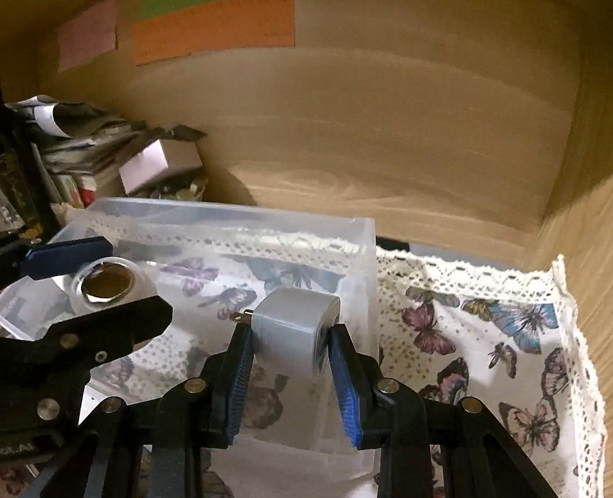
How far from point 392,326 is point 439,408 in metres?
0.15

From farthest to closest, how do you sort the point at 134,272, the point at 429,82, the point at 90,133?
the point at 90,133, the point at 429,82, the point at 134,272

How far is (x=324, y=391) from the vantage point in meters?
0.17

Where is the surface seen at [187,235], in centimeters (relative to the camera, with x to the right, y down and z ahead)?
(-12.1, -1.5, 26.9)

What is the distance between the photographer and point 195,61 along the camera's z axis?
0.807 feet

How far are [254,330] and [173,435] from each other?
0.203 ft

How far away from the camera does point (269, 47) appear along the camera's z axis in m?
0.23

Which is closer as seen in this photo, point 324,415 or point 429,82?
point 324,415

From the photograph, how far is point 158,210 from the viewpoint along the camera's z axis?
224 mm

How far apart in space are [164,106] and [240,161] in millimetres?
124

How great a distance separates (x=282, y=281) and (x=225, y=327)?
66 millimetres

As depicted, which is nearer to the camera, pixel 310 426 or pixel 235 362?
pixel 235 362

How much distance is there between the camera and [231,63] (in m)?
0.24

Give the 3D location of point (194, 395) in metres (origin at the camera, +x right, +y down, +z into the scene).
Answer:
(-0.031, 0.042, 0.068)

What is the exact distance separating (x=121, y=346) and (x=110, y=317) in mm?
11

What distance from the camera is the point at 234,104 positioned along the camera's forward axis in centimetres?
27.4

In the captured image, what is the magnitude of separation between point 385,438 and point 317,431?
105 mm

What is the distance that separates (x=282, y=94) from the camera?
25.9 centimetres

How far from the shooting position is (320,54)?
0.23 meters

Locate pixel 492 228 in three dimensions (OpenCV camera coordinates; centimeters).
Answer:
(22.7, -2.8, 29.0)

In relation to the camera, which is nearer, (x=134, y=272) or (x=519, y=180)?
(x=134, y=272)

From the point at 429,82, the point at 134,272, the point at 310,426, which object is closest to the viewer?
the point at 134,272

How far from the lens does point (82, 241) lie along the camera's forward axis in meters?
0.12
